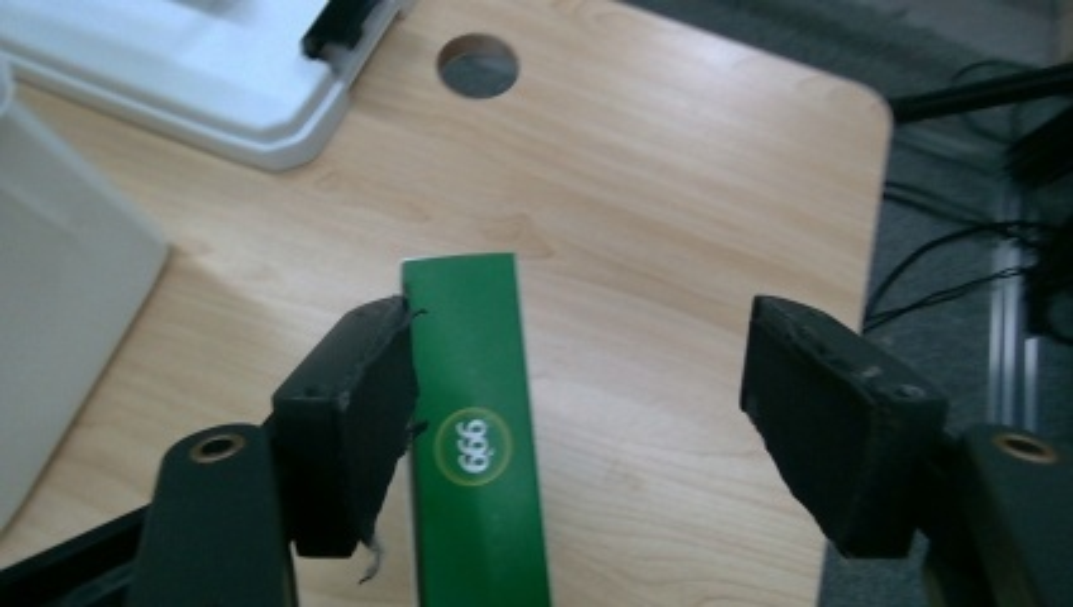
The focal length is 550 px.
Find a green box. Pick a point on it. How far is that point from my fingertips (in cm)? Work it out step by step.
Where the fingertips would meet: at (578, 335), depth ≈ 11.2 cm
Green box: at (479, 527), depth ≈ 11.3 cm
Ahead = object depth − fingertip depth = 11.3 − 11.2 = 0.1 cm
Right of the fingertips ≈ -2.0 cm
Down from the fingertips ≈ 4.0 cm
Total distance = √(ahead² + right² + down²) = √(0.1² + (-2.0)² + 4.0²) = 4.5 cm
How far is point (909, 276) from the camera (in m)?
1.031
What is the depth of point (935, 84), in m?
1.196
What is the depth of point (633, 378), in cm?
27.2
